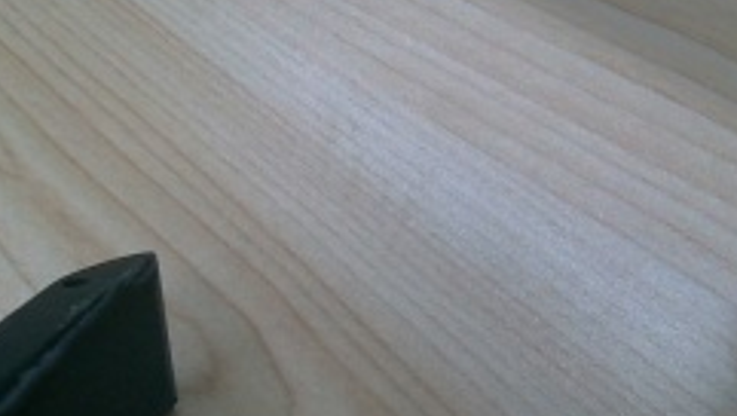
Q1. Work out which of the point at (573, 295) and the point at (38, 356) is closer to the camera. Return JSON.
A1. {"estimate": "point at (38, 356)"}

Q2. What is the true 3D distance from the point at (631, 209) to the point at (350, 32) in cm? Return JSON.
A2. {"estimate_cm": 6.2}

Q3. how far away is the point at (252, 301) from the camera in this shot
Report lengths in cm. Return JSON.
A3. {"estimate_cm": 10.5}

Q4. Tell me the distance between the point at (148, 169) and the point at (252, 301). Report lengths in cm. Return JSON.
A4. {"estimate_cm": 3.1}

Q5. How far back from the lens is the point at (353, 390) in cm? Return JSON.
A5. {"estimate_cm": 9.7}

